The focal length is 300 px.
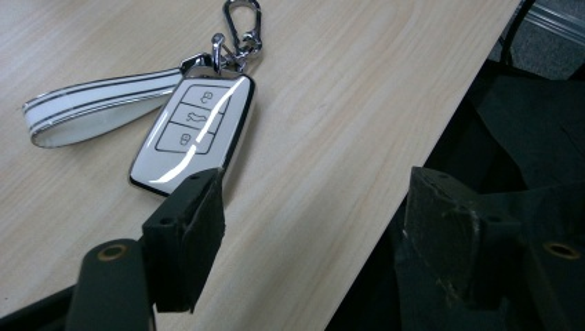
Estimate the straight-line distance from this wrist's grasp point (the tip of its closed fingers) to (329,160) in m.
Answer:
0.04

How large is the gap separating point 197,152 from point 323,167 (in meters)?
0.06

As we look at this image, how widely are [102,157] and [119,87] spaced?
3.5cm

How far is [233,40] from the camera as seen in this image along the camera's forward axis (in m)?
0.16

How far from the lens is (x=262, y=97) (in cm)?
15.7

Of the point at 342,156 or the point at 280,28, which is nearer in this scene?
the point at 342,156

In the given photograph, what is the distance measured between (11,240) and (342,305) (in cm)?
15.3

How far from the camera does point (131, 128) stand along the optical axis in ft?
0.49

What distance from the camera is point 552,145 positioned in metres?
0.24

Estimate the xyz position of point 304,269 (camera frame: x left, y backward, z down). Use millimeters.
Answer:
(-5, -129, 45)

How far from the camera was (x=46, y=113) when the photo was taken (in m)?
0.13

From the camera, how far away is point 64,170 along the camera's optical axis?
0.465 ft

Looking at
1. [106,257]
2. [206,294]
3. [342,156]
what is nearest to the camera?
[106,257]

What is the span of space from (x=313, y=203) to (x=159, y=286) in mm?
82

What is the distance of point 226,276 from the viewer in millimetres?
128

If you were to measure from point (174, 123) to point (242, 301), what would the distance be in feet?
0.27

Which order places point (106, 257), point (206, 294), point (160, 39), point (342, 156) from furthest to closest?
point (160, 39), point (342, 156), point (206, 294), point (106, 257)

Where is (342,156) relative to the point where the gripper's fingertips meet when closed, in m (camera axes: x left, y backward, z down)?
(-0.015, -0.034, -0.012)

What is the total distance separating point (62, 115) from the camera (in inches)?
5.04

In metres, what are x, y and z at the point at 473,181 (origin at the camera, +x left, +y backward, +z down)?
(-0.146, -0.239, 0.012)

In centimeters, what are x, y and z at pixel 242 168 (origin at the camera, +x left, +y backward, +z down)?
(2.4, -14.4, 0.1)

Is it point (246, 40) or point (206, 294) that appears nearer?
point (206, 294)

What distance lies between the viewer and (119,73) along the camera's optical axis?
6.31 inches

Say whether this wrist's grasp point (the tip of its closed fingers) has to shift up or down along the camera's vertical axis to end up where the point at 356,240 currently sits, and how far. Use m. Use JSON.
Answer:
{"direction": "down", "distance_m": 0.026}

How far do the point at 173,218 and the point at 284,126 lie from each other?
0.304 ft

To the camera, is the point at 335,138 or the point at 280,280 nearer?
the point at 280,280

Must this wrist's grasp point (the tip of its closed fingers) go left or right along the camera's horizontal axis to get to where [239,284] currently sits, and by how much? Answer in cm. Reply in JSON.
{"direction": "left", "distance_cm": 3.2}
